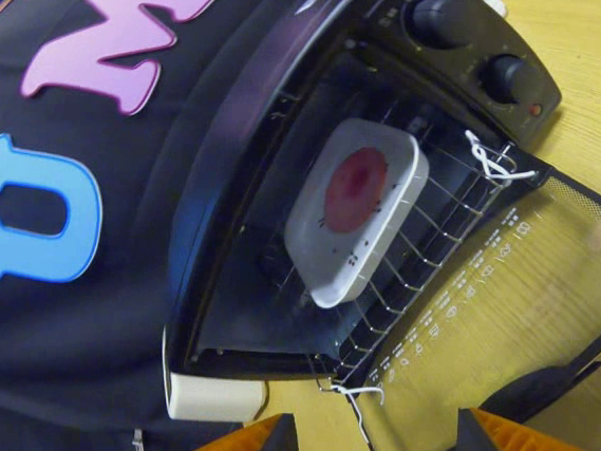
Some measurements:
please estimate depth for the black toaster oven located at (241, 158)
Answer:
Approx. 16 centimeters.
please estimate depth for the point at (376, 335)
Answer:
Approx. 28 centimeters.
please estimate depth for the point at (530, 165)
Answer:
Approx. 18 centimeters.
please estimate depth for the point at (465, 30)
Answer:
Approx. 13 centimeters.
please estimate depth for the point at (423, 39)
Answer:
Approx. 14 centimeters.
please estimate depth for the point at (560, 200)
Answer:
Approx. 19 centimeters.
